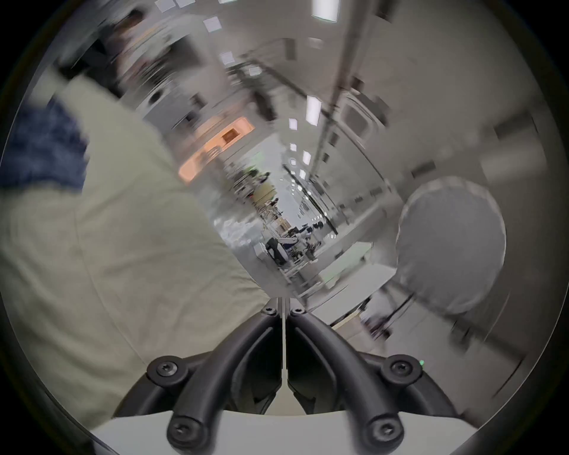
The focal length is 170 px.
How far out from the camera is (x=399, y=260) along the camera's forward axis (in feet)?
3.38

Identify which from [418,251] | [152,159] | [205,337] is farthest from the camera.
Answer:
[418,251]

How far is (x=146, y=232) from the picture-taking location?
383 mm

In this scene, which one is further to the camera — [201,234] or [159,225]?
[201,234]

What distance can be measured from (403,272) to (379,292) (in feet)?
5.75

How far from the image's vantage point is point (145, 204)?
422 mm

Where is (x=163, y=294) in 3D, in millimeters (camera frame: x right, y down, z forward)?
(-310, 170, 337)

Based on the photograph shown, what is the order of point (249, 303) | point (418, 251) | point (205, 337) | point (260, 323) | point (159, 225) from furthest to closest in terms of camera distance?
1. point (418, 251)
2. point (249, 303)
3. point (159, 225)
4. point (205, 337)
5. point (260, 323)

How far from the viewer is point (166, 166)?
26.92 inches

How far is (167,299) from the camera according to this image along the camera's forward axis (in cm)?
33.9

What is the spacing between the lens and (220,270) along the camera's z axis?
73.3cm

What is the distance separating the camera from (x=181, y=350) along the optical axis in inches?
10.88

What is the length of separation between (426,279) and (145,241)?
1434 mm

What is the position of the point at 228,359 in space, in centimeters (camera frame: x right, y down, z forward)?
(-2.2, 5.2, 5.0)

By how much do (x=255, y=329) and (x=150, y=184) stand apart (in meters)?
0.69

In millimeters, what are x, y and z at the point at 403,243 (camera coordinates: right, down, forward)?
(859, 115, 1027)

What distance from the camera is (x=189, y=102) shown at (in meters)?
1.84

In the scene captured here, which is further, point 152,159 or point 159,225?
point 152,159

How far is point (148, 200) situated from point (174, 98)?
7.805 ft

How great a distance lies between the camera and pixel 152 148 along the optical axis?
0.60 m

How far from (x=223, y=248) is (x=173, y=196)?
40.7 centimetres

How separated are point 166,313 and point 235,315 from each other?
1.166ft
